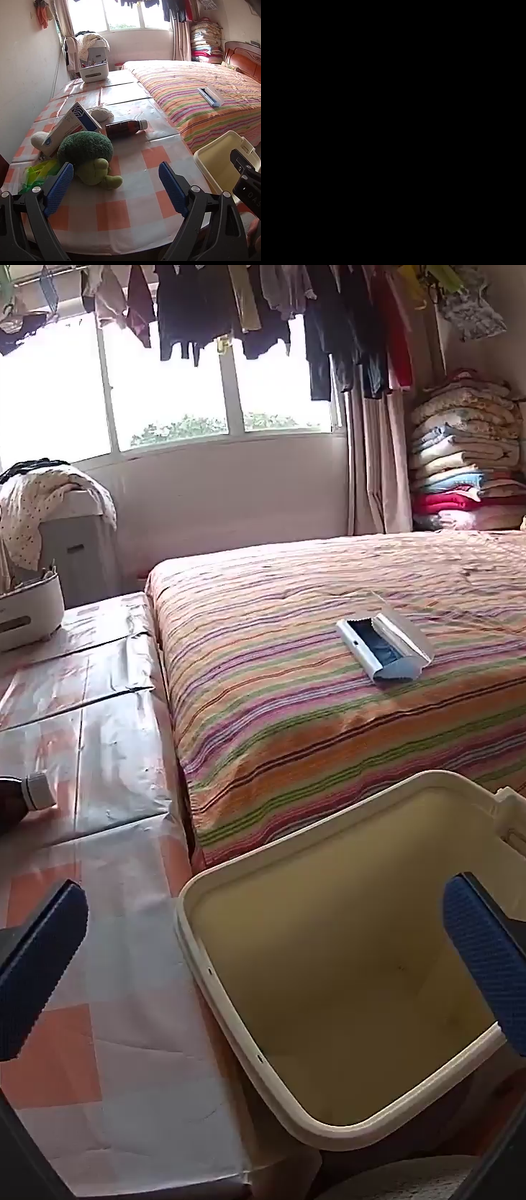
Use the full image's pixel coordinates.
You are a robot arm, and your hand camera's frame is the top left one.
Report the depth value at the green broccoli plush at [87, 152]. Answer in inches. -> 7.8 in
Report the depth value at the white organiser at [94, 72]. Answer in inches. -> 30.3 in
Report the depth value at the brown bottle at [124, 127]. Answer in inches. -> 12.6 in
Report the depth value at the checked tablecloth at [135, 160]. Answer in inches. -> 10.7 in
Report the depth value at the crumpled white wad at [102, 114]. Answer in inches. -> 15.3 in
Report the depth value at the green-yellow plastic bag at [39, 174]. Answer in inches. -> 8.6 in
